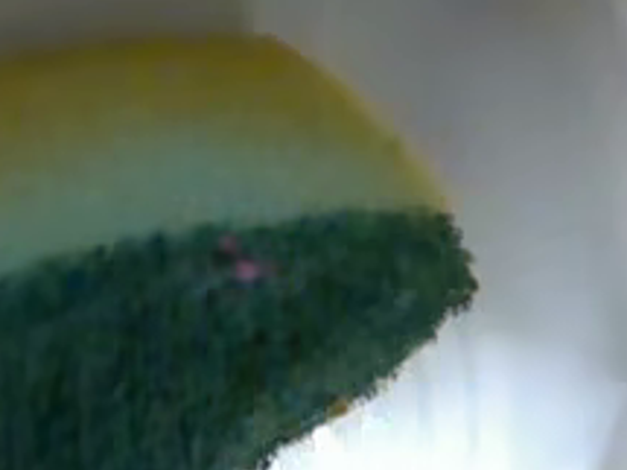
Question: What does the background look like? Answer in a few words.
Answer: Plain, blurry, pale grey and white

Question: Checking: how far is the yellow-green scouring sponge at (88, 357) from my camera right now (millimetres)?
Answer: Around 73 mm

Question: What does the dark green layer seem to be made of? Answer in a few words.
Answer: Rough, fibrous scouring material

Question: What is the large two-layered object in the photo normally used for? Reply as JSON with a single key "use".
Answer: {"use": "scrubbing and cleaning dishes or surfaces"}

